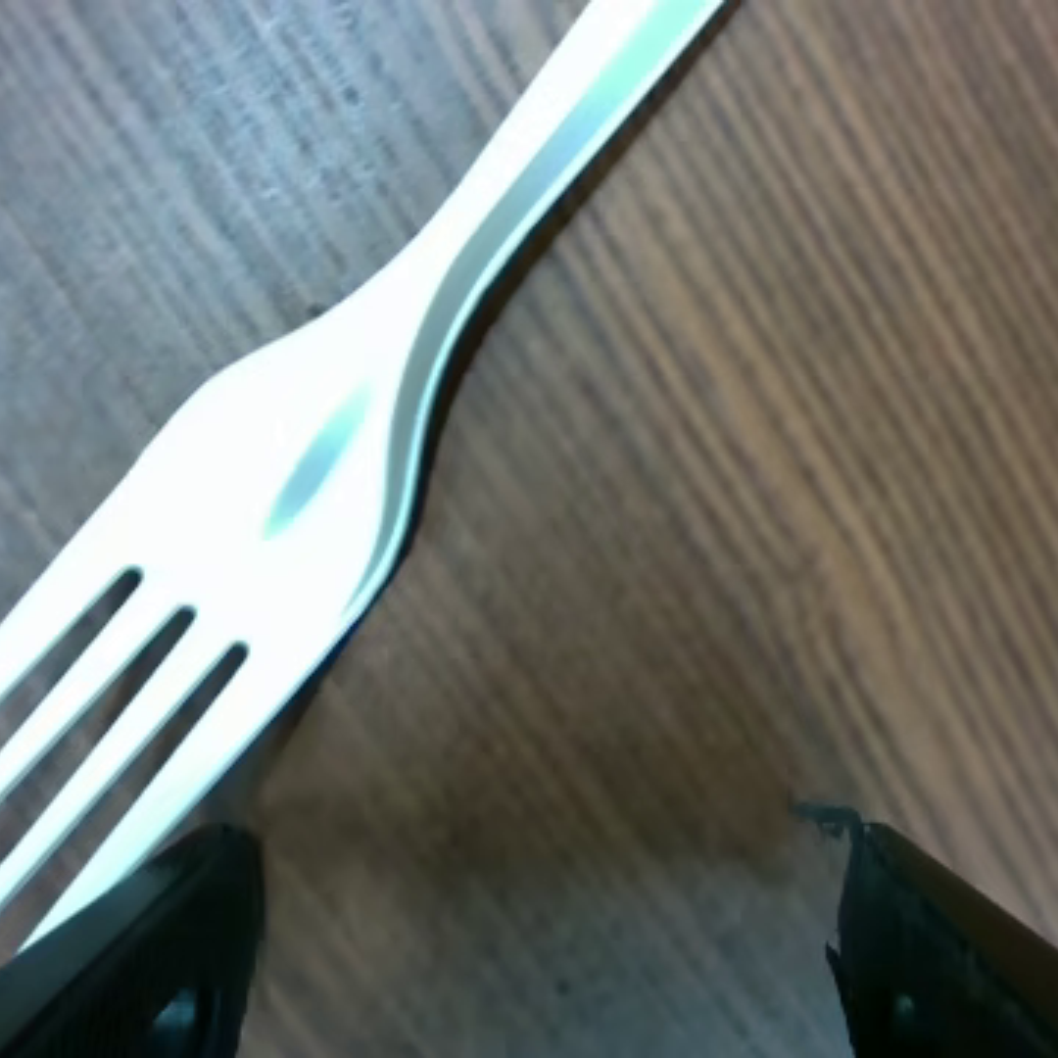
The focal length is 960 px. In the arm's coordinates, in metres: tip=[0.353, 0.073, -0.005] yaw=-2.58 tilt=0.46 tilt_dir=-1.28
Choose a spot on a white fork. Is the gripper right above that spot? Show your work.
White fork: at (254, 545)
Spot straight below the gripper: (536, 843)
Error right in the image: about -0.030 m
Error up in the image: about 0.032 m
Image right, in the arm's axes = (cos(yaw), sin(yaw)) = (cos(-2.58), sin(-2.58)) = (-0.846, -0.533)
Image up, in the arm's axes = (-sin(yaw), cos(yaw)) = (0.533, -0.846)
Move = error right * image right + error up * image up = -0.030 * (-0.846, -0.533) + 0.032 * (0.533, -0.846) = (0.042, -0.011) m
New position = tip + move = (0.353, 0.073) + (0.042, -0.011) = (0.395, 0.062) m
Distance to move = sqrt(0.042^2 + (-0.011)^2) = 0.043 m
Lined up (within 0.02 m)? 0.043 >= 0.02, so no
